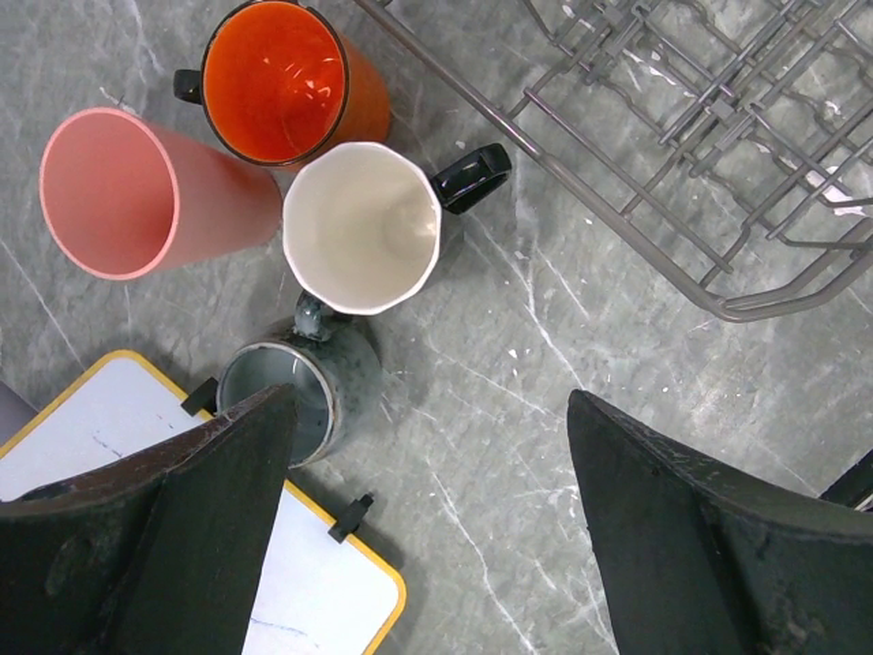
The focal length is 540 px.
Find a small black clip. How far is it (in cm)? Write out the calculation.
Pixel: (352, 515)
Endpoints: (336, 539), (369, 494)
Apparent size = √((369 - 336)² + (539 - 494)²) = 56 px
Real size ≈ 4.1 cm
Depth = focal length × real size / apparent size = 540 × 4.1 / 56 = 39.5 cm
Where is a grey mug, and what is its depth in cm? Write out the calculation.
Pixel: (314, 351)
Endpoints: (257, 341), (359, 423)
Apparent size = √((359 - 257)² + (423 - 341)²) = 131 px
Real size ≈ 7.9 cm
Depth = focal length × real size / apparent size = 540 × 7.9 / 131 = 32.6 cm
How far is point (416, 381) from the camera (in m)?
0.391
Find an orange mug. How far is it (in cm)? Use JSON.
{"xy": [283, 88], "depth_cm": 35.2}
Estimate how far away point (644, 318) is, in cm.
34.6
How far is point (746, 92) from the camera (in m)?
0.309
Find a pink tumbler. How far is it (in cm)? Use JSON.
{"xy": [141, 198], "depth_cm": 32.9}
